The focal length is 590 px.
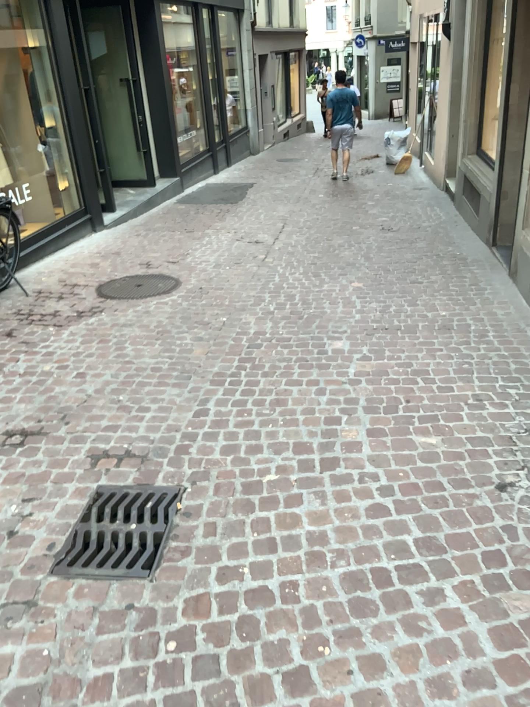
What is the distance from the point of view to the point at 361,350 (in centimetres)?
371

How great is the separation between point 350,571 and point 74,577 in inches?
38.4

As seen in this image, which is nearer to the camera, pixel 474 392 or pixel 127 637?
pixel 127 637

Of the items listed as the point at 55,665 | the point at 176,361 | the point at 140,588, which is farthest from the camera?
the point at 176,361

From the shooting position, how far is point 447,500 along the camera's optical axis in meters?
2.31

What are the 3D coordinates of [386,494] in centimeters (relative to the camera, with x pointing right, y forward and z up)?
(49, 238, -60)

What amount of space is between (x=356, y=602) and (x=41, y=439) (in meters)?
1.81

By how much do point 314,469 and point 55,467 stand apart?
120 centimetres

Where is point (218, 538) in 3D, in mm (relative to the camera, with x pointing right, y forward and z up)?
(-174, 2246, -731)

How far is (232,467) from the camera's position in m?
2.67

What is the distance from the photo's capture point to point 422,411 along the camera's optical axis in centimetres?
295

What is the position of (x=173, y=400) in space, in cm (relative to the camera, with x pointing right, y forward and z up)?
(-50, 327, -30)

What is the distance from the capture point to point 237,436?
9.48 feet

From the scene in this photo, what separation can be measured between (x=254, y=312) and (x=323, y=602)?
283 centimetres

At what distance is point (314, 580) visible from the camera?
2.00 m

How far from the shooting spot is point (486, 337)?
12.4 feet

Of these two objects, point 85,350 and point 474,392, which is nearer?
point 474,392

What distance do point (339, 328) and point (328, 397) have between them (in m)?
1.00

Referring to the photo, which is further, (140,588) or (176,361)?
(176,361)

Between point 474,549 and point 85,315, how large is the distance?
345cm

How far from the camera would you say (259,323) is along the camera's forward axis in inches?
169

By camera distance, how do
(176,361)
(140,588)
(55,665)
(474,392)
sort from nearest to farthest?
(55,665) < (140,588) < (474,392) < (176,361)

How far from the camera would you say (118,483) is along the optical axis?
261 centimetres
